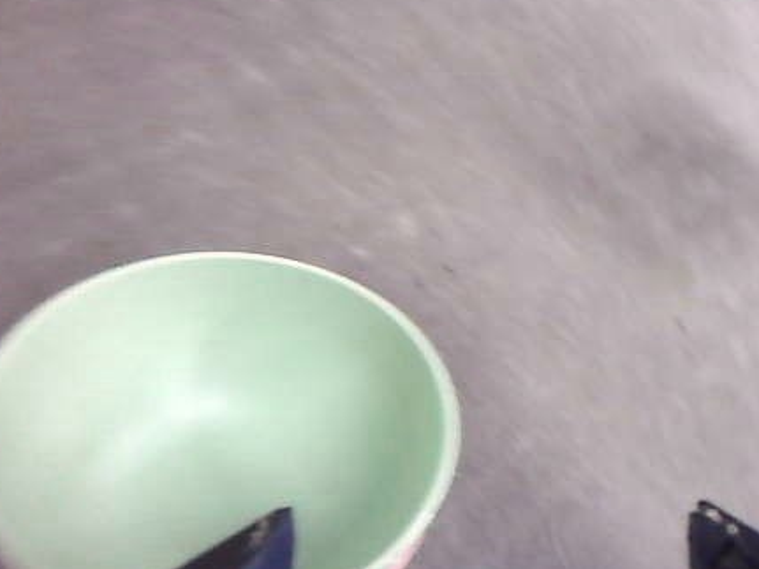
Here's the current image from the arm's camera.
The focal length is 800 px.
- the green bowl at pixel (201, 411) distance from fingertips (centimetres): 24.1
